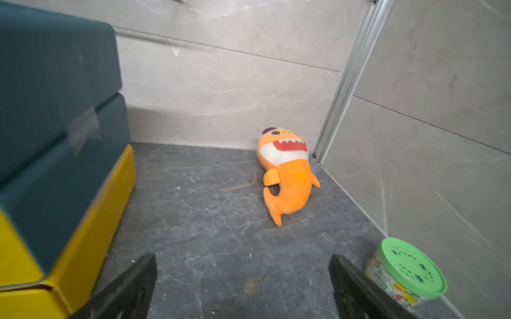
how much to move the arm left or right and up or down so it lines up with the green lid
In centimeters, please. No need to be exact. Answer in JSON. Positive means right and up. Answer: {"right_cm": 20, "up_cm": -13}
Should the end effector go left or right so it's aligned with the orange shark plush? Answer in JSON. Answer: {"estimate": "right"}
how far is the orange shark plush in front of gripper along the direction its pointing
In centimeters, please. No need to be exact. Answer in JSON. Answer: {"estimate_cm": 24}
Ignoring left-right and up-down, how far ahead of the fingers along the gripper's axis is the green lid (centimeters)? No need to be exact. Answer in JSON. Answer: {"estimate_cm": 8}
